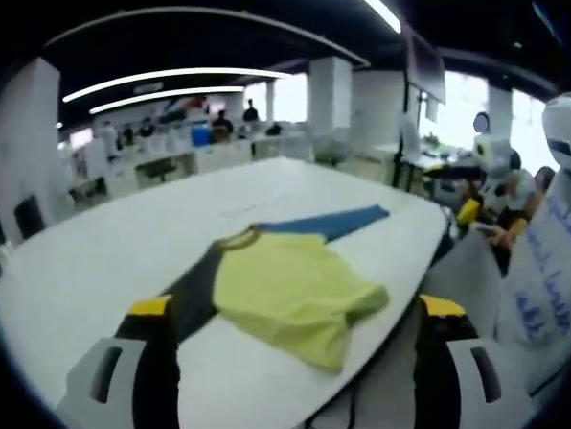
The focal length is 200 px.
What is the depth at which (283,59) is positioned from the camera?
4115 mm

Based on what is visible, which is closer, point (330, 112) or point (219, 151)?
point (219, 151)

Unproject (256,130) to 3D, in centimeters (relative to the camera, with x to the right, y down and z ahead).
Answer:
(-50.9, -143.9, 326.4)

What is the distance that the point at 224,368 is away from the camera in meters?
0.229

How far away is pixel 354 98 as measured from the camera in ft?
14.448

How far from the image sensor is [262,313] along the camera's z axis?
31.0cm

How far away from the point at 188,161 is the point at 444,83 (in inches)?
114.97

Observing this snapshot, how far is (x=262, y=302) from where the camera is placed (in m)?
0.339

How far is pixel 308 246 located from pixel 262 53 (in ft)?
16.956

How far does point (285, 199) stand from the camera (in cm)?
78.0

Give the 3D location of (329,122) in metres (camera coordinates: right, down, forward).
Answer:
(0.944, -2.028, 4.104)

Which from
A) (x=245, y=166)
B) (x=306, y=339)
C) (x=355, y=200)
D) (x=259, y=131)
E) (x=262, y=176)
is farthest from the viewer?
(x=259, y=131)

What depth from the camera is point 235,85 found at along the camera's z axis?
217.46 inches

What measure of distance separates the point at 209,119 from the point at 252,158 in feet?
10.058

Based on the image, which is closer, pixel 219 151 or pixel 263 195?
pixel 263 195

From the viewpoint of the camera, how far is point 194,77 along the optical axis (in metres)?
4.558

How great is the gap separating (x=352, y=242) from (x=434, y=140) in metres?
3.531

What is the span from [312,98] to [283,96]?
1.460m

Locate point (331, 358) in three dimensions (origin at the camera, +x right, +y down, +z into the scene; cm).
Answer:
(6.1, 20.0, 22.7)

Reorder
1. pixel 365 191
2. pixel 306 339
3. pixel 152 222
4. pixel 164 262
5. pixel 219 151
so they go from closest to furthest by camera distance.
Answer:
pixel 306 339 → pixel 164 262 → pixel 152 222 → pixel 365 191 → pixel 219 151

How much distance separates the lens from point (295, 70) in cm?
471.5

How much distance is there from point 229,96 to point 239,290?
668.1cm

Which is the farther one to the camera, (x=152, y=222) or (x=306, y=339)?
(x=152, y=222)
